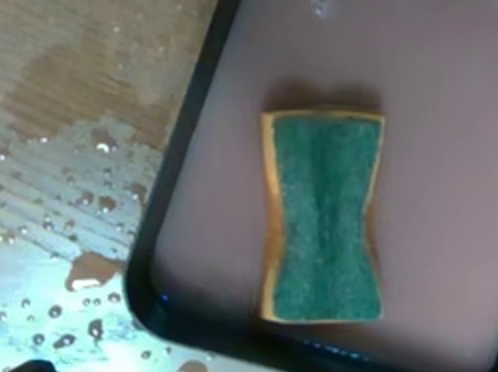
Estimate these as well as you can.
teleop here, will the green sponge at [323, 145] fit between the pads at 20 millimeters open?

Nope.

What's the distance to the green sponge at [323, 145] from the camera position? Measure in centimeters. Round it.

Approximately 28 centimeters.

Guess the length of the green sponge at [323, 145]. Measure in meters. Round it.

Approximately 0.09 meters.

